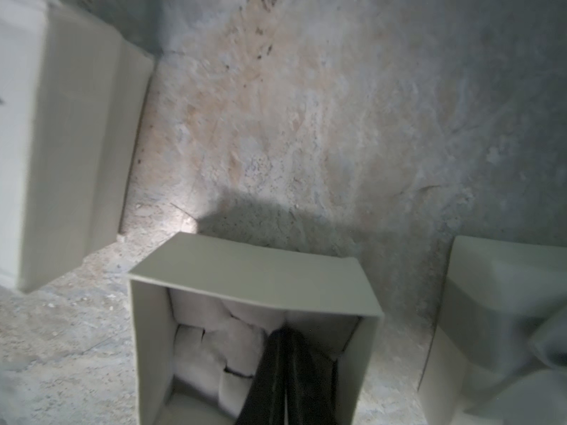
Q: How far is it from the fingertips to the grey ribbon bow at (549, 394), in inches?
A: 3.4 inches
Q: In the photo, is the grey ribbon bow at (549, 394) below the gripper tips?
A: yes
